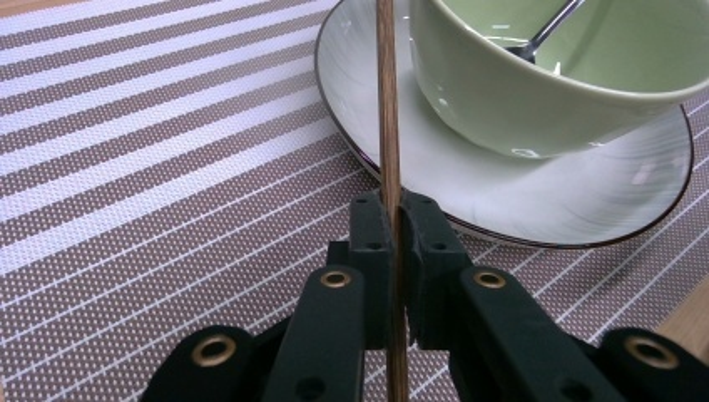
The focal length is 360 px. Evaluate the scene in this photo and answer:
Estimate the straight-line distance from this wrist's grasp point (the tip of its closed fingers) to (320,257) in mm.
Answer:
45

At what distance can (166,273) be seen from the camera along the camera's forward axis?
138 millimetres

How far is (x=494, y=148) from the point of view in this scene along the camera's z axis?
15.9 cm

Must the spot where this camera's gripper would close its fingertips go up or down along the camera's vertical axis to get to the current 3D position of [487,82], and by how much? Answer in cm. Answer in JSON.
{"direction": "up", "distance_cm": 4.8}

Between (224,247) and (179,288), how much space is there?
2.2 centimetres

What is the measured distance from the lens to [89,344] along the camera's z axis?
0.406ft

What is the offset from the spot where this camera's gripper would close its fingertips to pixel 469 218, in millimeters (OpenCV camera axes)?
(39, 0, 43)

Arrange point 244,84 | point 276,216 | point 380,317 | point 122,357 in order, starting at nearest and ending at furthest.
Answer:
point 380,317 → point 122,357 → point 276,216 → point 244,84

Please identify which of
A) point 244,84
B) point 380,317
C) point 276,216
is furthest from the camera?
point 244,84

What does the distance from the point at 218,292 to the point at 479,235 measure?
100 mm

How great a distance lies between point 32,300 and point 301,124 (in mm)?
127

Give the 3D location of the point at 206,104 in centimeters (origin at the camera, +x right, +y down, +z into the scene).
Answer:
(-7.5, -4.9, 18.1)

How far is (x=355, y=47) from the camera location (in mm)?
189

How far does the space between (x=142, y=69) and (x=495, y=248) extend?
197 millimetres

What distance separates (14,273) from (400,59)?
0.200 meters

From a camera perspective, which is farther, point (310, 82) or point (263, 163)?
point (310, 82)

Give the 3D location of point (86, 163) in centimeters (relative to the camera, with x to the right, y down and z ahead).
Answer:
(-11.7, -1.7, 15.7)

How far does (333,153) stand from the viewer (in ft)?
0.578

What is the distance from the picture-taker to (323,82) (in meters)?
0.154

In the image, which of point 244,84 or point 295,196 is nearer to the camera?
point 295,196

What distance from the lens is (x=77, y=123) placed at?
0.167m

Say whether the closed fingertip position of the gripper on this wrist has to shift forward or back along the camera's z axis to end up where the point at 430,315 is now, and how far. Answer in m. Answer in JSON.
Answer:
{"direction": "back", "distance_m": 0.043}

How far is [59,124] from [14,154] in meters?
0.021

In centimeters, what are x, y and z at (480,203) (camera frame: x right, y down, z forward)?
(5.7, 0.1, 16.4)

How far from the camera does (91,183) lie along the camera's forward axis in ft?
0.501

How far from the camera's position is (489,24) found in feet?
0.634

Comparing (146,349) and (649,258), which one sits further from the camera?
(649,258)
